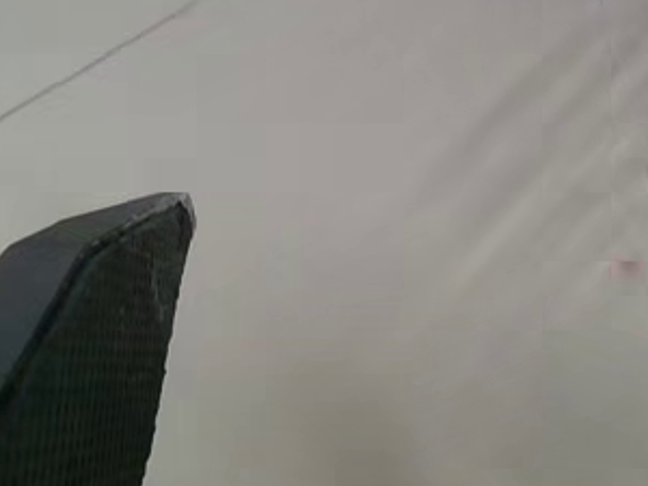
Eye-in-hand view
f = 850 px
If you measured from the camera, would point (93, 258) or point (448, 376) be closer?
point (93, 258)
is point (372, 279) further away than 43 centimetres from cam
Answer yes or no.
no
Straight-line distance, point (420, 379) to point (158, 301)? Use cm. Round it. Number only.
13
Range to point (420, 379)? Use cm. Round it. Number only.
21
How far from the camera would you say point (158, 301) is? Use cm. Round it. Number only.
9
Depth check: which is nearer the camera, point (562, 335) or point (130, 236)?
point (130, 236)
